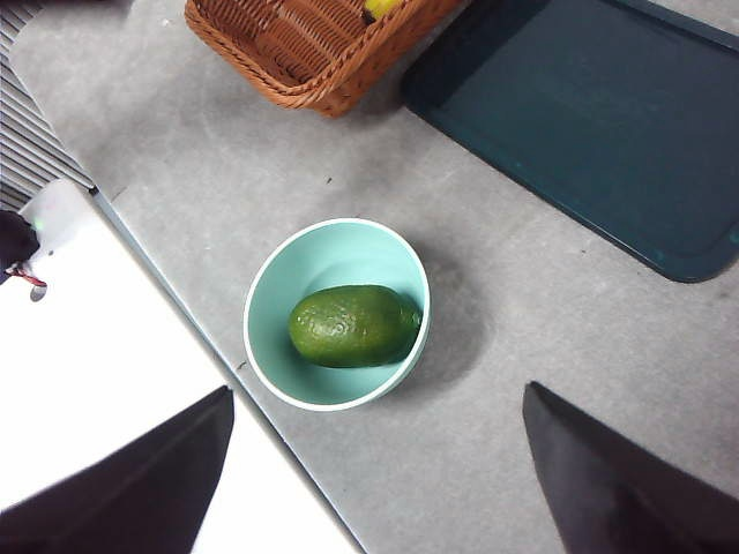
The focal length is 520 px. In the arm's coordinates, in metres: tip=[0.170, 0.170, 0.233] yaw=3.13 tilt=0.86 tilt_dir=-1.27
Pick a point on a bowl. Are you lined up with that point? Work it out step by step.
Bowl: pixel (273, 356)
Going straight down, the gripper lands at: (498, 470)
Gap right in the image: about -0.128 m
Gap up in the image: about 0.067 m
Image right, in the arm's axes = (cos(yaw), sin(yaw)) = (cos(3.13), sin(3.13)) = (-1.000, 0.012)
Image up, in the arm's axes = (-sin(yaw), cos(yaw)) = (-0.012, -1.000)
Move = gap right * image right + gap up * image up = -0.128 * (-1.000, 0.012) + 0.067 * (-0.012, -1.000) = (0.127, -0.069) m
New position = tip + move = (0.170, 0.170) + (0.127, -0.069) = (0.297, 0.101) m
Distance to move = sqrt(0.127^2 + (-0.069)^2) = 0.145 m
Lined up (within 0.02 m)? 0.145 >= 0.02, so no
